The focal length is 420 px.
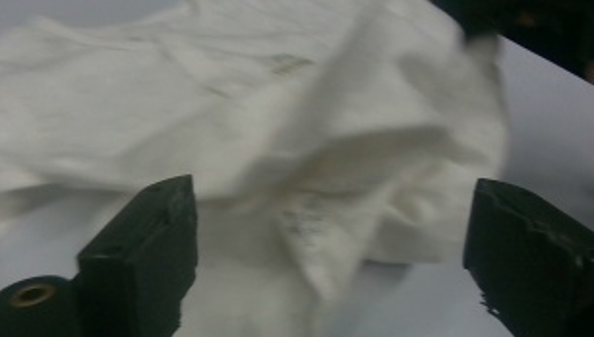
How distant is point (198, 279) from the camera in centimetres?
16.8

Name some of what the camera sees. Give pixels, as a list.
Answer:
- garment (291,153)

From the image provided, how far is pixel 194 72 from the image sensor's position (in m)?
0.269

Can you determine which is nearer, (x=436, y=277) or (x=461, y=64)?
(x=461, y=64)

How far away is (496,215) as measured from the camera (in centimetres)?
8.1

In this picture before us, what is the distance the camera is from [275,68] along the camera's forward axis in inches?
11.56

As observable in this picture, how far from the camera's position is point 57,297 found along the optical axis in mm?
60

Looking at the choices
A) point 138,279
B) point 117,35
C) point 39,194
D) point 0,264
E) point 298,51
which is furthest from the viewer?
point 298,51

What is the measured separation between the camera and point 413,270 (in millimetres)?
197

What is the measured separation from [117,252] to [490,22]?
163 millimetres

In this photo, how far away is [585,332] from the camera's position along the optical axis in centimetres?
6.5

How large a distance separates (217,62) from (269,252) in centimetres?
15.3

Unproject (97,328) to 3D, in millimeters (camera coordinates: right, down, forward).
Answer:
(-31, 25, 62)

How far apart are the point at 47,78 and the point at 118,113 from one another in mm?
48

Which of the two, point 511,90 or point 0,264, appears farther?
point 511,90

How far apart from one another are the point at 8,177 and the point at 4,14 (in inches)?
5.84

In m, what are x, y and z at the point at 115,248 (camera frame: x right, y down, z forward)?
(-0.029, 0.013, 0.065)

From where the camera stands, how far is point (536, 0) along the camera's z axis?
0.161 meters
